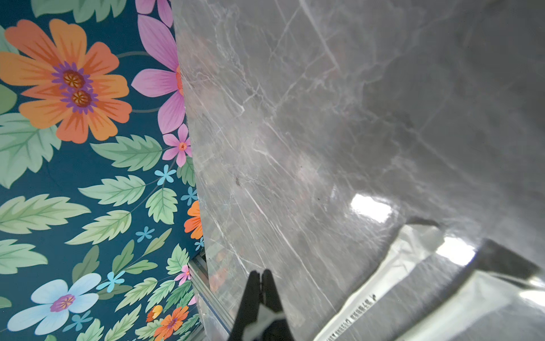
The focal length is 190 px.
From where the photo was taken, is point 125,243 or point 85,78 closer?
point 85,78

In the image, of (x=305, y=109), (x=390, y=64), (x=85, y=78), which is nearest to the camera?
(x=390, y=64)

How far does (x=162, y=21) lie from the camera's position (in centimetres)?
21.5

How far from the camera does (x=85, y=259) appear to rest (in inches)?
10.42

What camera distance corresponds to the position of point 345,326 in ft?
0.458

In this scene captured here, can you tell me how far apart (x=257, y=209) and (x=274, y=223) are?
0.063ft

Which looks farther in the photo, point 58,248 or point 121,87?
point 58,248

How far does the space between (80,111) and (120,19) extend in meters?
0.097

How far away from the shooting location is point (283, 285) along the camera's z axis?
0.184 meters

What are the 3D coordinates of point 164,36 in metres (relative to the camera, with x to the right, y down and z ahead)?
(-0.115, -0.148, 0.223)

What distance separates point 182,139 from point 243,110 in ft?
0.625

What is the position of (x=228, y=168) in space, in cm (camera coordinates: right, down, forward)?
(-3.3, -0.2, 17.7)

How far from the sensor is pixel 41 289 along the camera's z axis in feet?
0.793

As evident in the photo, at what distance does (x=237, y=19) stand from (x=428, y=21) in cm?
9.4

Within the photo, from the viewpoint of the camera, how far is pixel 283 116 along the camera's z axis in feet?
0.378

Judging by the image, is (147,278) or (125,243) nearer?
(125,243)

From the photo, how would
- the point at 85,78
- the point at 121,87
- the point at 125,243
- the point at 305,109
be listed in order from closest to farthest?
the point at 305,109, the point at 85,78, the point at 121,87, the point at 125,243

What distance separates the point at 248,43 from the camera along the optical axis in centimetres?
11.3

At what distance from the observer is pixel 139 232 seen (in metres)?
0.308

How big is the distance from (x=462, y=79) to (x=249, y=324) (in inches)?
4.05

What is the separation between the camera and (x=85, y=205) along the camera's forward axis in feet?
0.782

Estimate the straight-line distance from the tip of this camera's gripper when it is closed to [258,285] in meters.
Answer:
0.015

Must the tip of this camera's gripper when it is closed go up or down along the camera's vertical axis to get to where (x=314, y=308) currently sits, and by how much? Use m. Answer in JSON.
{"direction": "down", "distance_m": 0.060}

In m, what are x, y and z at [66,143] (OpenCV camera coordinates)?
(-0.209, -0.028, 0.201)

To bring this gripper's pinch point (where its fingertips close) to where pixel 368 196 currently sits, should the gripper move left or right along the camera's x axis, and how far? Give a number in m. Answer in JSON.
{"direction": "right", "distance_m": 0.054}

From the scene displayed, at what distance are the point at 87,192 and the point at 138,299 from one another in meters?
0.250

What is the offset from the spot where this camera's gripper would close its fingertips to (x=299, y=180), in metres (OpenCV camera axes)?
(0.023, -0.045, 0.029)
